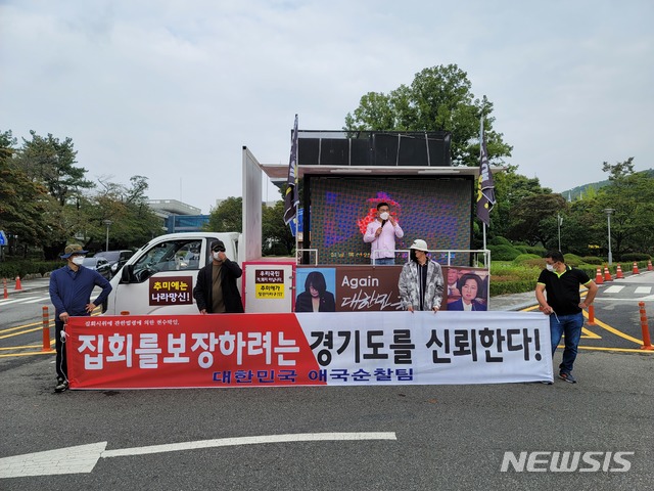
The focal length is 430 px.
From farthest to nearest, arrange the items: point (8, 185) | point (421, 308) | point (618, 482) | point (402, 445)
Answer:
point (8, 185) > point (421, 308) > point (402, 445) > point (618, 482)

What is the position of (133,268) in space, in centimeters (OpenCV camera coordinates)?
(-309, 37, 683)

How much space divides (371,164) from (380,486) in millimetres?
7333

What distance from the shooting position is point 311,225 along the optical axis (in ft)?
32.5

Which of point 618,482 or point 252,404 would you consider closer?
point 618,482

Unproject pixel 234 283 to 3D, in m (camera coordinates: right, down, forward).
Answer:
(-1.38, 0.57, 6.41)

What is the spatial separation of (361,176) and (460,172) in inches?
84.5

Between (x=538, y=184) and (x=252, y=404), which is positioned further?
(x=538, y=184)

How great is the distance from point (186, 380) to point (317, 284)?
2592 millimetres

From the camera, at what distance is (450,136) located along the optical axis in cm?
998

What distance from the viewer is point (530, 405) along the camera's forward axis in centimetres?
491

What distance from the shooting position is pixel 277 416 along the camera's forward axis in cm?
456

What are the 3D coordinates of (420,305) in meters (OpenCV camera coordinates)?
(1.34, 0.85, 6.12)

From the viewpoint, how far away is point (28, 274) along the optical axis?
1116 inches

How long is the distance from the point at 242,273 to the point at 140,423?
2982mm

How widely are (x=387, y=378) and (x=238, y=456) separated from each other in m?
2.50

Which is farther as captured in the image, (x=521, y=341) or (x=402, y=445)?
(x=521, y=341)

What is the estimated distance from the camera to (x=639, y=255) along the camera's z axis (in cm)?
4234

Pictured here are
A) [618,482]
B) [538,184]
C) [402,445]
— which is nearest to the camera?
[618,482]

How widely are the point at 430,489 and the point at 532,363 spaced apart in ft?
10.9

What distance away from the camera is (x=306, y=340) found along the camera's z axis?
561 cm

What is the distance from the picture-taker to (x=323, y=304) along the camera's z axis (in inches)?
286

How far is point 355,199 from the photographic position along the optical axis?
9.80 m
